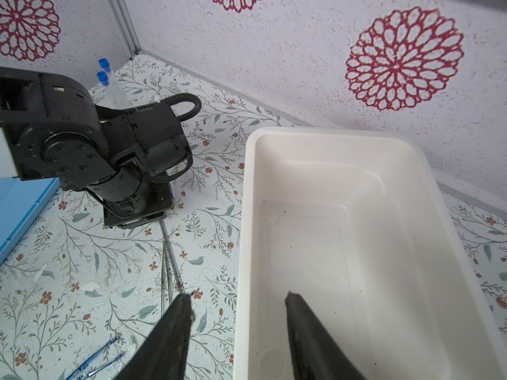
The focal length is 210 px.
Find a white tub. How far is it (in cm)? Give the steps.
Position in the image: (246, 231)
Edge pixels: (239, 253), (465, 253)
Size in pixels = 465 - 239 = 226 px
Physical size ≈ 23.6 cm
Distance from the camera = focal length × physical size / size in pixels = 210 × 23.6 / 226 = 21.9 cm
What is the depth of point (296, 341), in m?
0.080
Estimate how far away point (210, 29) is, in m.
0.532
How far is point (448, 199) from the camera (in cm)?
44.0
